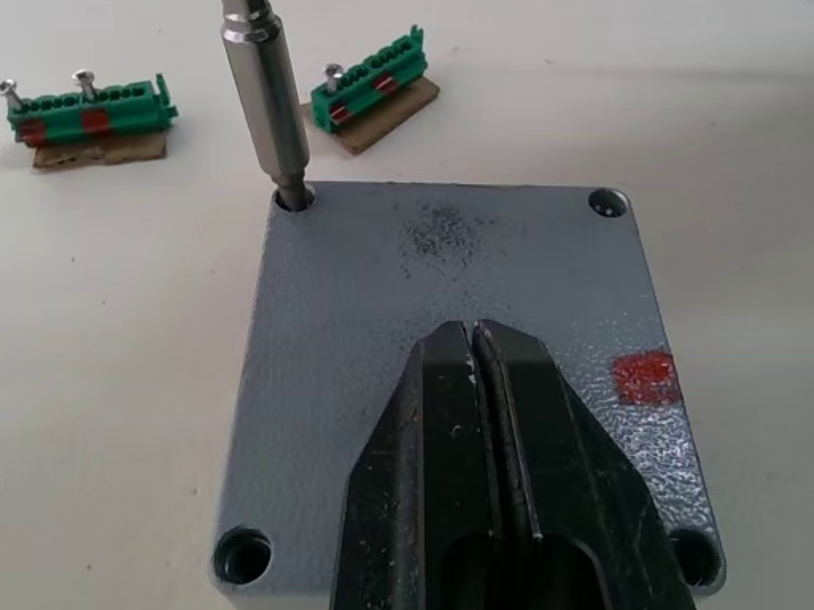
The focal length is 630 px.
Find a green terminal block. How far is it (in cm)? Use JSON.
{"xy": [398, 64], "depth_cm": 20.8}
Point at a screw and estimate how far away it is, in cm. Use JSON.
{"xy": [5, 88], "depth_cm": 18.9}
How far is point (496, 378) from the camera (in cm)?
8.0
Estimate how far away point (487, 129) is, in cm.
22.0
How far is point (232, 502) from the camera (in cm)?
9.3
